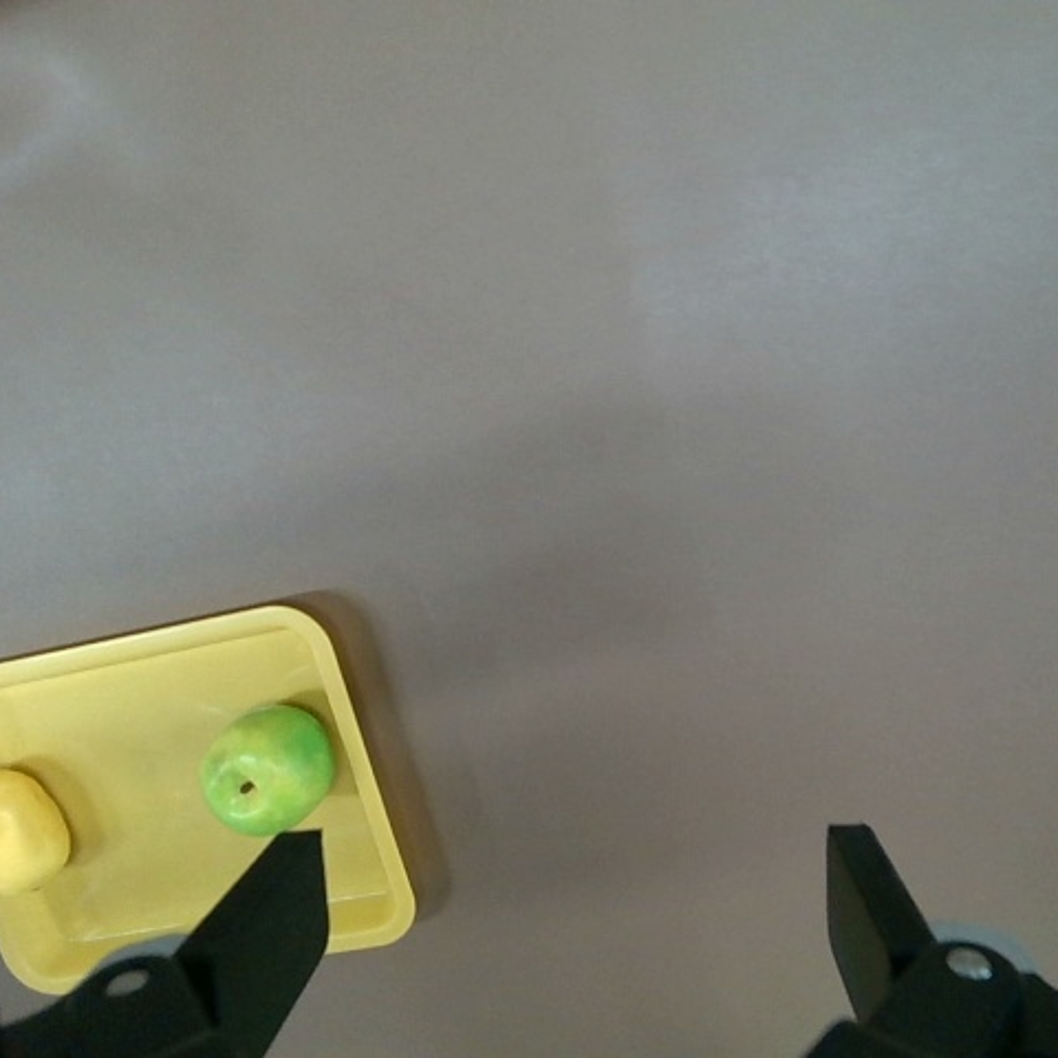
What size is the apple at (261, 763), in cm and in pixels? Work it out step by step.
Real size ≈ 7.7 cm
Edge pixels: (227, 729), (310, 811)
Size in the image = sqrt((310 - 227)^2 + (811 - 729)^2) = 117 px
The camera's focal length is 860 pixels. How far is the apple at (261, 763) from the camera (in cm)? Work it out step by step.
Distance = focal length * real size / size in the image = 860 * 7.7 / 117 = 56.6 cm
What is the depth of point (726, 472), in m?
0.543
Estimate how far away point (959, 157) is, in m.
0.488
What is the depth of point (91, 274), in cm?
55.2
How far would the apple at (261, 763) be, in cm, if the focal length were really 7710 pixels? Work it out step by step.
Distance = focal length * real size / size in the image = 7710 * 7.7 / 117 = 507.4 cm
